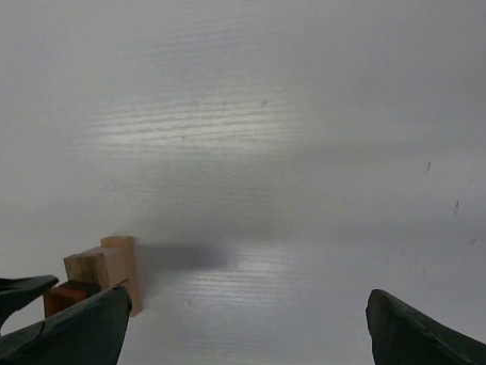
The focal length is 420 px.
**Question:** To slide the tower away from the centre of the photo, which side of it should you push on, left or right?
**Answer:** right

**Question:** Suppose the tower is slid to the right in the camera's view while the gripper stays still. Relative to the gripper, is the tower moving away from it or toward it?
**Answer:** toward it

